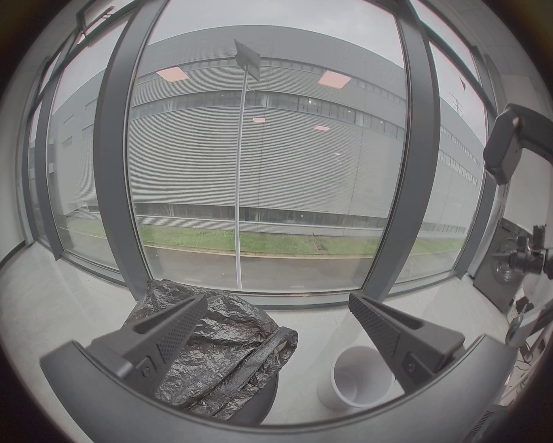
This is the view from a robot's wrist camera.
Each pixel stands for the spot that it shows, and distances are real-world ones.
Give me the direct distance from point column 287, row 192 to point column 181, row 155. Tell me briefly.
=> approx 48.3 cm
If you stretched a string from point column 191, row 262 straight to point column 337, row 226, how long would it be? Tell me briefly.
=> Somewhere around 79.2 cm.
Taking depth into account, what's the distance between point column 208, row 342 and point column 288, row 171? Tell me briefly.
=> Roughly 59.5 cm in a straight line.
